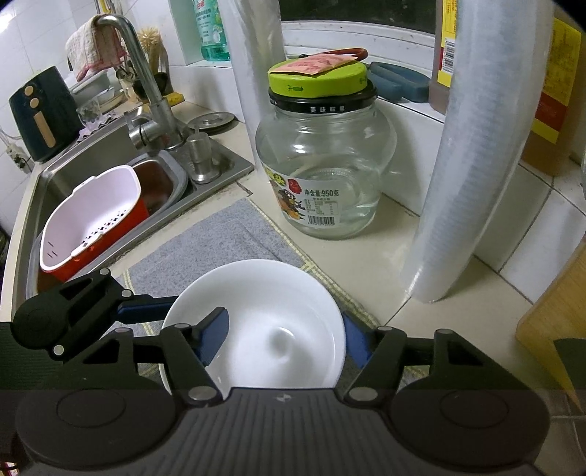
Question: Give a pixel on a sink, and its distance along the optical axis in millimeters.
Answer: [92, 161], 647 millimetres

